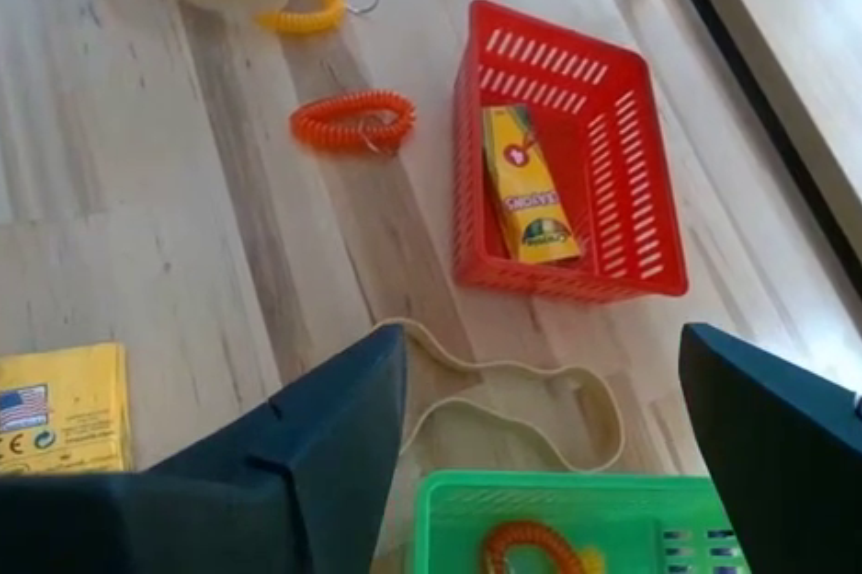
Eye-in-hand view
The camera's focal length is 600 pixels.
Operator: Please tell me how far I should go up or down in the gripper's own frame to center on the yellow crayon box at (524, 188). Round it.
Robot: down by 0.03m
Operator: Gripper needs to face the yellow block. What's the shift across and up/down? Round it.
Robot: left by 0.16m, down by 0.07m
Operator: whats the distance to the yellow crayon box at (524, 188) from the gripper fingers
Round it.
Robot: 0.21m
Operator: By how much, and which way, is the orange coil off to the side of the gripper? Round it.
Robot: left by 0.09m
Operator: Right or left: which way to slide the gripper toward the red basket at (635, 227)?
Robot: right
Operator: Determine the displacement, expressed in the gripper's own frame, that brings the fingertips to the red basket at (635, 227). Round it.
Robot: right by 0.06m, down by 0.05m, forward by 0.21m
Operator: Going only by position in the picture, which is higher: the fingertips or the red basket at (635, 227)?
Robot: the red basket at (635, 227)
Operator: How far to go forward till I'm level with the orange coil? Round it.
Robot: 0.22m
